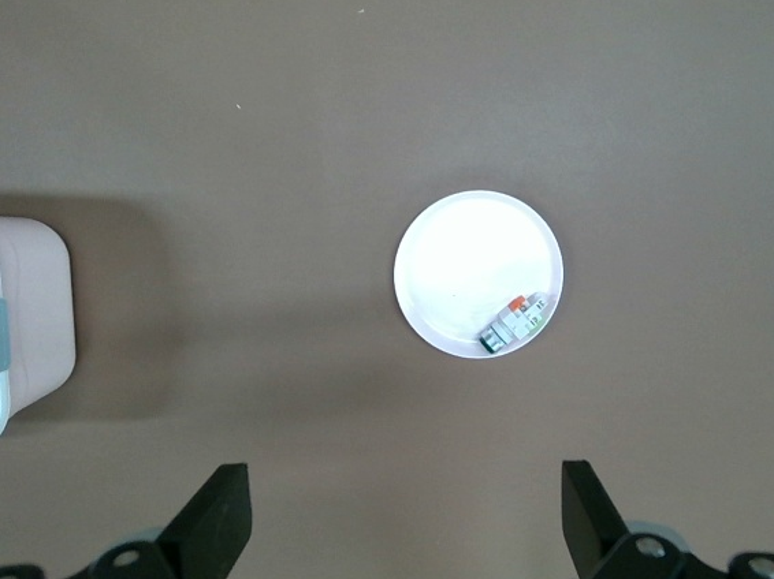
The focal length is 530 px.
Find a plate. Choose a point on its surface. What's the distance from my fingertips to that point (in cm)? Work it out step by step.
Where the fingertips would meet: pixel (406, 470), depth ≈ 16.4 cm
Plate: pixel (479, 251), depth ≈ 58.6 cm
Ahead = object depth - fingertip depth = 58.6 - 16.4 = 42.2 cm
Right of the fingertips ≈ 5.3 cm
Down from the fingertips ≈ -8.9 cm
Distance = √(ahead² + right² + down²) = √(42.2² + 5.3² + (-8.9)²) = 43.5 cm
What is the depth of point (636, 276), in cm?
59.6
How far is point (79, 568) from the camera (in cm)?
63.2
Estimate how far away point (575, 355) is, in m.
0.607
